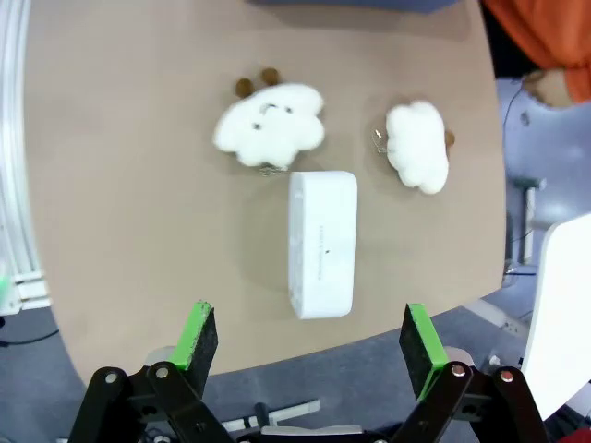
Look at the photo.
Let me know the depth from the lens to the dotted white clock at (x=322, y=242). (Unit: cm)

28.2 cm.

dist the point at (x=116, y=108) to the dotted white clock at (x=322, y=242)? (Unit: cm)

23.8 cm.

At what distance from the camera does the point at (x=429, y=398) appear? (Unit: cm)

7.9 cm.

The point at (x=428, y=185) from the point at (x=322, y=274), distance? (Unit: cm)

15.6 cm.

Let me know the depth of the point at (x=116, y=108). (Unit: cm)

28.5 cm.

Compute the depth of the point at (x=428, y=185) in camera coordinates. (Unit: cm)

34.1 cm.

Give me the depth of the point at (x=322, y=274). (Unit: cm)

28.6 cm.

